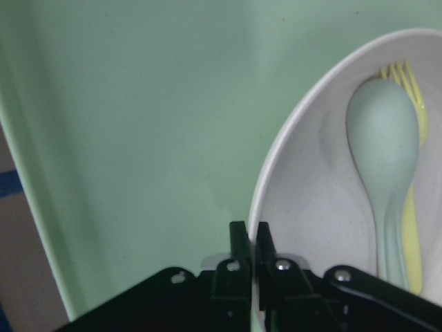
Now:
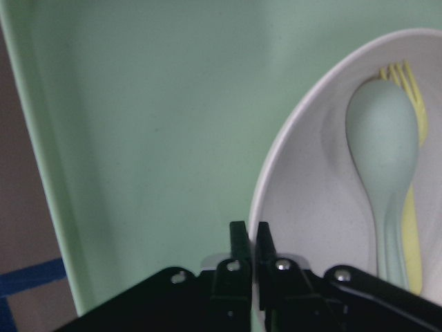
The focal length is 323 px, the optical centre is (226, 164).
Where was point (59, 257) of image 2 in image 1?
[14, 171]
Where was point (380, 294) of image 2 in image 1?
on the gripper
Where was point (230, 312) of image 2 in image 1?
on the gripper
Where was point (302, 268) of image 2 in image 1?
on the gripper
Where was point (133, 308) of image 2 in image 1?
on the gripper
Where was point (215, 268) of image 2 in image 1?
on the gripper
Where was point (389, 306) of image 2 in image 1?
on the gripper
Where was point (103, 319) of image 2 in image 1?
on the gripper
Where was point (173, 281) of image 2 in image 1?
on the gripper
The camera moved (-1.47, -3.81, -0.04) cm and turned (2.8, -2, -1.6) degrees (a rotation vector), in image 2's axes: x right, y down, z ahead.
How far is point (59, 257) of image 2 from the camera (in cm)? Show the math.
Same point in image 1: (14, 171)
Lens distortion: small
Without the rotation = (14, 171) rotated by (-2.8, 2, 1.6) degrees = (29, 181)
Parallax in y = 181 - 257 = -76 px
Pixels from centre = 181 - 164 = 17 px
Depth = (focal length × move down - pixels from centre × move ahead) / parallax = (323 × (-3.81) - 17 × (-0.04)) / (-76) = (-1230.63 - (-0.68)) / (-76) = -1229.95 / (-76) = 16.2 cm
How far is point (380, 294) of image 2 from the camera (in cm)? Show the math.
Same point in image 1: it moves with the camera, so can't triangulate
Depth by eye ≈ 9.6 cm
